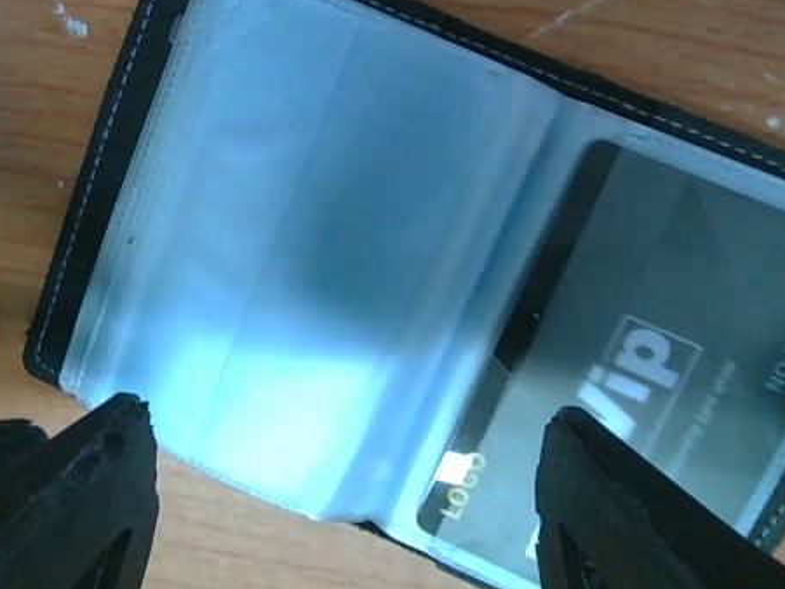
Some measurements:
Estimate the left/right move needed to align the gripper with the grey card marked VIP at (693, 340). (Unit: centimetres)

Around 6.2 centimetres right.

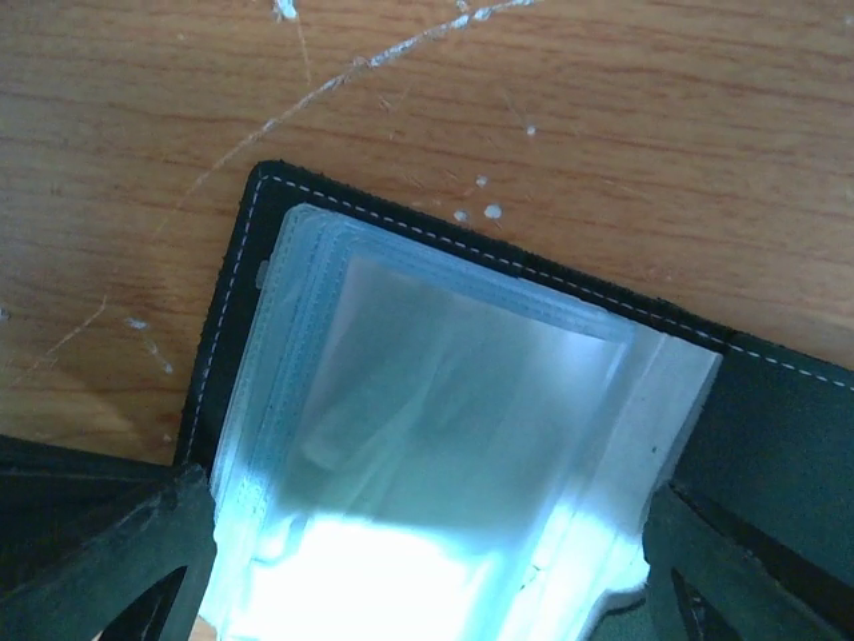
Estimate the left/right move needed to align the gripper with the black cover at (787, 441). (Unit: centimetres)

Around 6.9 centimetres right.

